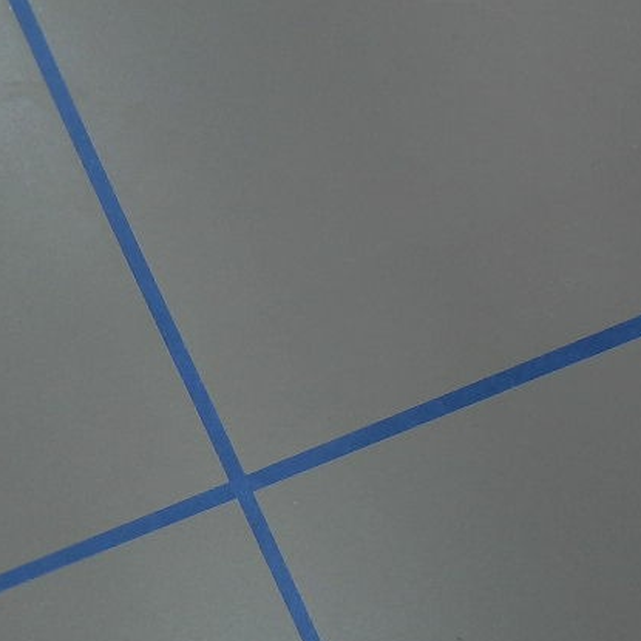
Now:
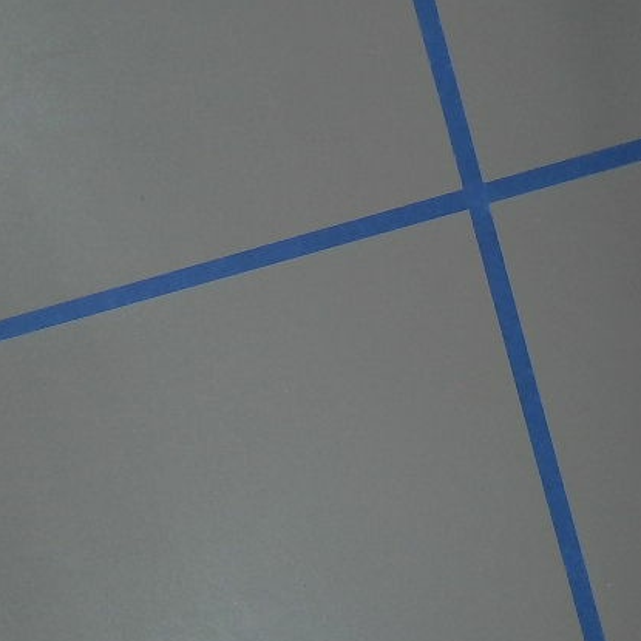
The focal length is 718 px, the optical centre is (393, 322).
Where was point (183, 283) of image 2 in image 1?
[29, 572]
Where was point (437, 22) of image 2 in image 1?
[186, 343]
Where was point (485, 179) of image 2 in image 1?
[246, 472]
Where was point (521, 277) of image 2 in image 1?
[294, 546]
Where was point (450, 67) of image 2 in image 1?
[203, 378]
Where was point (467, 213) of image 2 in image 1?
[235, 502]
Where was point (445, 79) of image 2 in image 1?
[201, 389]
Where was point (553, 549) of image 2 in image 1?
out of view
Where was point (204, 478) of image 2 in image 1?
out of view
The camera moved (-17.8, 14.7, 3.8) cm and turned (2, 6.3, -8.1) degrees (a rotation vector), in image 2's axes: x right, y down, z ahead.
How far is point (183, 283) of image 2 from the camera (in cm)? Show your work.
In image 1: (29, 572)
Lens distortion: small
Without the rotation = (29, 572) rotated by (-2, -6.3, 8.1) degrees = (-119, 554)
Parallax in x = -119 - 183 = -302 px
Pixels from centre = -119 - 393 = -512 px
Depth = (focal length * move right - pixels from centre * move ahead) / parallax = (718 * (-17.8) - (-512) * 3.8) / (-302) = (-12780.4 - (-1945.6)) / (-302) = -10834.8 / (-302) = 35.9 cm
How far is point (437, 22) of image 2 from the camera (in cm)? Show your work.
In image 1: (186, 343)
Lens distortion: small
Without the rotation = (186, 343) rotated by (-2, -6.3, 8.1) degrees = (95, 333)
Parallax in x = 95 - 437 = -342 px
Pixels from centre = 95 - 393 = -298 px
Depth = (focal length * move right - pixels from centre * move ahead) / parallax = (718 * (-17.8) - (-298) * 3.8) / (-342) = (-12780.4 - (-1132.4)) / (-342) = -11648 / (-342) = 34.1 cm
